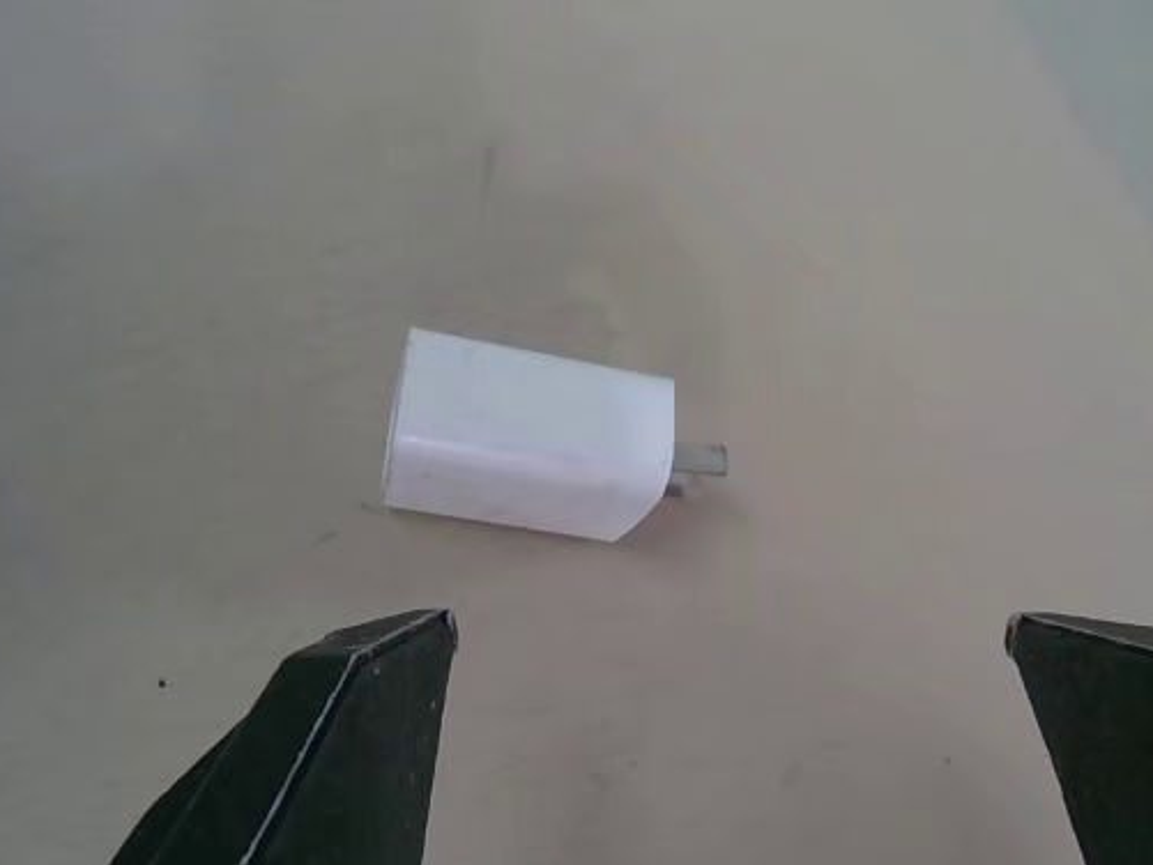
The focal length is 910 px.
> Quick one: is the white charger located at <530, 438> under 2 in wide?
yes
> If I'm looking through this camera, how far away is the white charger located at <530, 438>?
around 5.6 in
